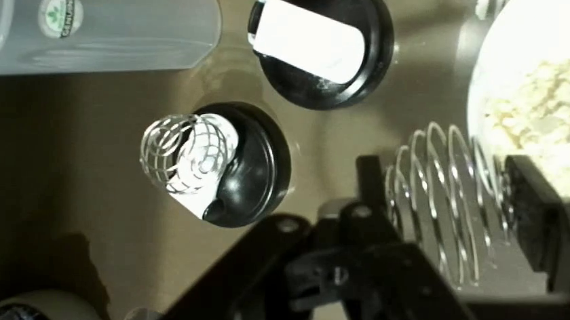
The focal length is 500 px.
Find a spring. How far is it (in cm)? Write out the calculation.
Pixel: (185, 155)
Opposite edges: (140, 154), (233, 154)
Size in pixels = 233 − 140 = 93 px
True size ≈ 5.8 cm
Distance from the camera = focal length × true size ÷ size in pixels = 500 × 5.8 ÷ 93 = 31.2 cm
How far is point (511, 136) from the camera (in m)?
0.248
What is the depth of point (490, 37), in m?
0.243
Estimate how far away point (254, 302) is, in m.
0.093
